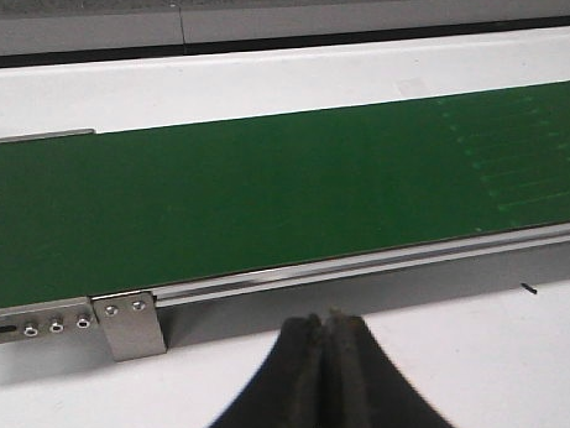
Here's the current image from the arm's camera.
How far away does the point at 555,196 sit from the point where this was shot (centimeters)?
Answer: Roughly 41.3 centimeters.
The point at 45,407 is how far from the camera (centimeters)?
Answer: It's 38.7 centimeters away.
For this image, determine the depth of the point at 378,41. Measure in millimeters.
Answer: Roughly 679 millimeters from the viewpoint.
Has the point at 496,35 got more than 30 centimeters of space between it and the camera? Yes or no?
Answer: yes
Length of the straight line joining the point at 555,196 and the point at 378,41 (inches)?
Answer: About 13.1 inches, straight-line.
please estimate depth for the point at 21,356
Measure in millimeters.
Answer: I'd say 411 millimeters.
